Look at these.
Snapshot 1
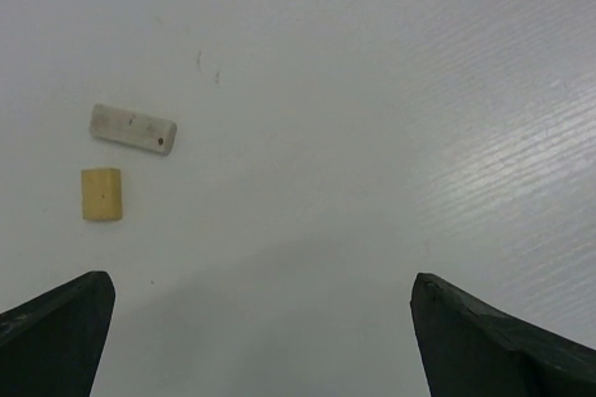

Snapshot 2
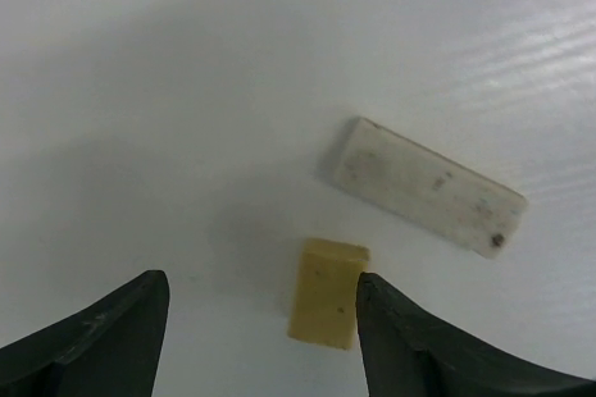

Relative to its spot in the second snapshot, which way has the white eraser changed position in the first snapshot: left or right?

left

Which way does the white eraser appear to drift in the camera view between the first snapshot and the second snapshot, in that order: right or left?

right

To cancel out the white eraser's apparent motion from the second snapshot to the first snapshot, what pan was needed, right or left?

left

